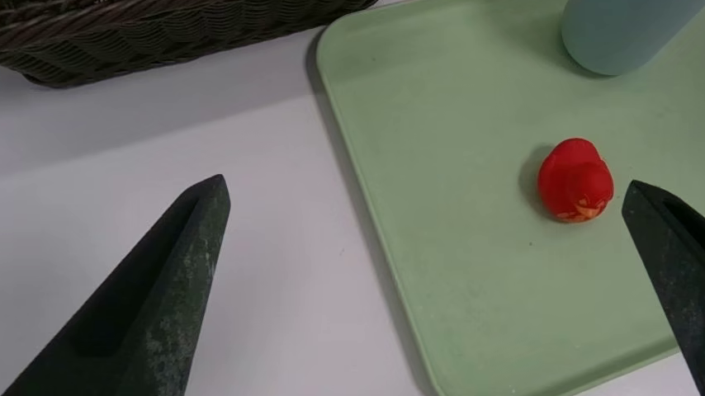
<question>Does the spot at pixel (492, 25) appear deeper in the image than the spot at pixel (527, 357)?</question>
<answer>Yes.</answer>
<question>Does the spot at pixel (441, 233) appear deeper in the image than the spot at pixel (105, 392)?</question>
<answer>Yes.</answer>
<question>Does the spot at pixel (506, 54) appear deeper in the image than the spot at pixel (369, 201)?</question>
<answer>Yes.</answer>
<question>the depth at the toy seen at (576, 181)? Give it in centimeters. Roughly is fine.</question>
<answer>29 cm.</answer>
<question>Distance of the toy seen at (576, 181) relative to the spot at pixel (170, 187)? Give it in centimeters. Roughly is fine.</question>
<answer>24 cm.</answer>
<question>Give the depth of the spot at pixel (170, 187) relative to the camera. Give it in centimeters. Roughly is fine.</question>
<answer>33 cm.</answer>
<question>what is distance between the spot at pixel (441, 233) and the spot at pixel (369, 201)
Give it in centimeters. Roughly is fine.</question>
<answer>5 cm.</answer>
